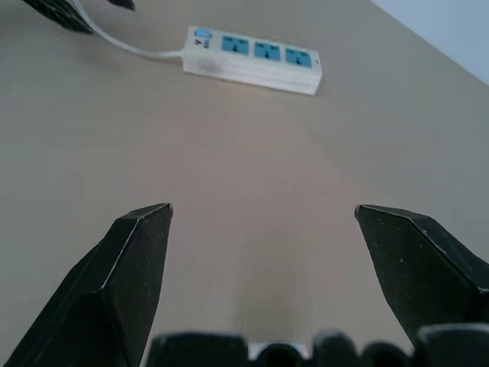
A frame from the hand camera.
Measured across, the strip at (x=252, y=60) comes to 6.1 centimeters.
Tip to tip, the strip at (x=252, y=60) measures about 17.9 centimeters.
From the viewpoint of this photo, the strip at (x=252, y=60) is 37.8 centimeters away.
